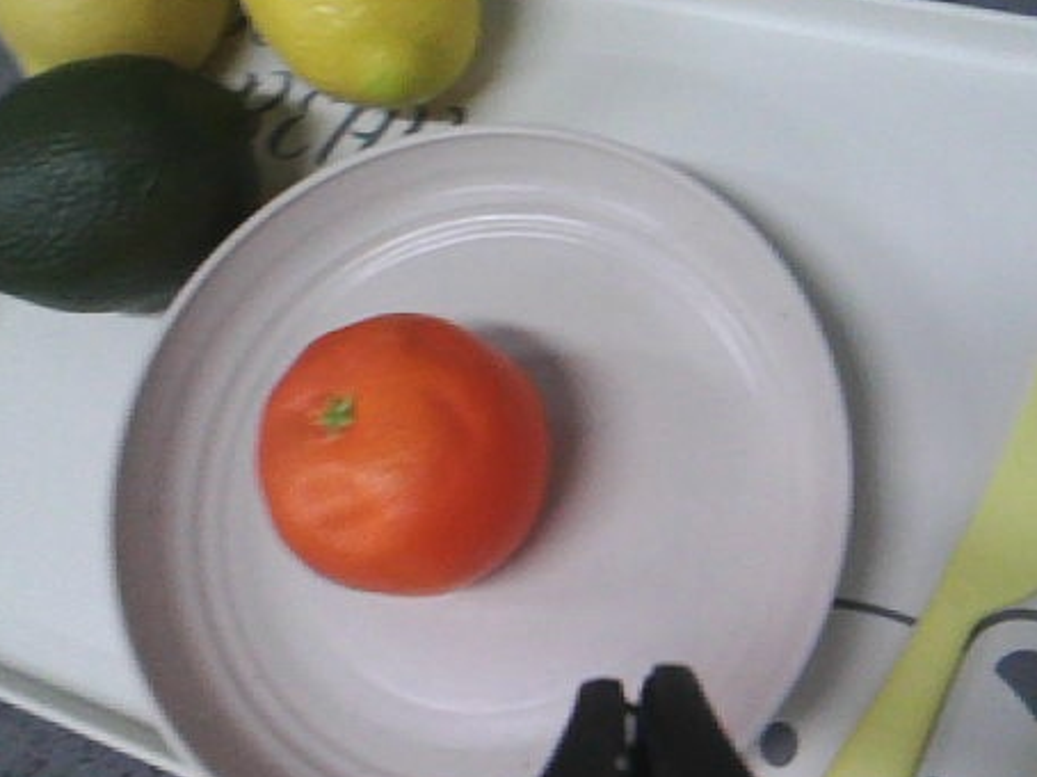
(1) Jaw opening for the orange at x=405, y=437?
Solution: Approximately 6.8 cm
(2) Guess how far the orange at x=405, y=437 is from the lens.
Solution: Approximately 25.0 cm
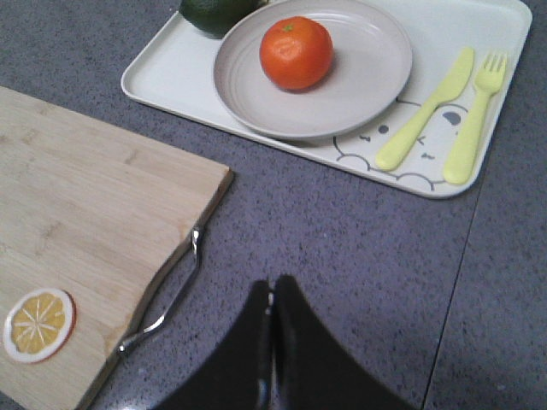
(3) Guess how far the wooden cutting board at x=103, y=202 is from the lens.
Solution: Approximately 38.3 cm
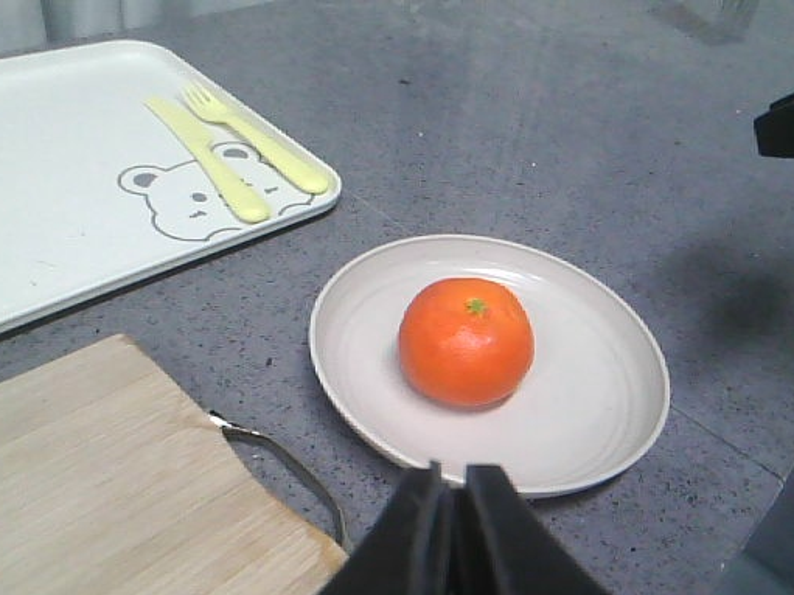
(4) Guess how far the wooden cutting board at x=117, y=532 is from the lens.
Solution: Approximately 30.9 cm
